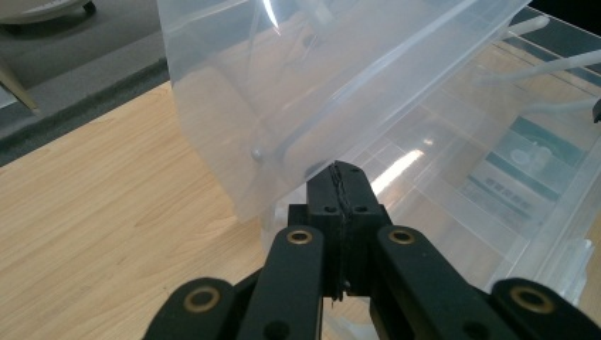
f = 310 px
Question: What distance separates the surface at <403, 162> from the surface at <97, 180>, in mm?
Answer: It's about 376 millimeters.

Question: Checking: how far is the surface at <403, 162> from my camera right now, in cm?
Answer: Roughly 38.9 centimeters.

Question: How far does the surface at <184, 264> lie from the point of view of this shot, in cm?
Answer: It's about 31.9 centimeters away.

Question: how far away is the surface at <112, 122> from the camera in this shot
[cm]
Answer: Somewhere near 41.6 centimeters.

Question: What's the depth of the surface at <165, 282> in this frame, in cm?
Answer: 30.8 centimeters.

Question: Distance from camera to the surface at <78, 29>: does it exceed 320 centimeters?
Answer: No

